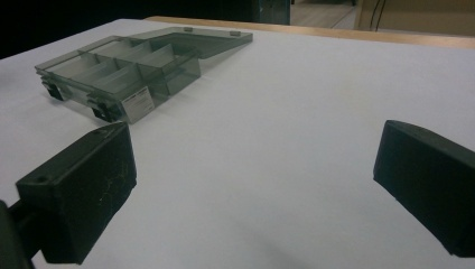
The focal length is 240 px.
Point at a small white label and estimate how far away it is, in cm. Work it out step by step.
Position in the image: (137, 104)
Endpoints: (126, 112), (150, 97)
Apparent size = sqrt((150 - 126)^2 + (112 - 97)^2) = 28 px
True size ≈ 3.2 cm
Distance from the camera = focal length * true size / apparent size = 240 * 3.2 / 28 = 27.4 cm
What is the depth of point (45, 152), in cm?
25.0
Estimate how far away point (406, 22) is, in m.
1.219
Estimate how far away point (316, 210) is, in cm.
16.4
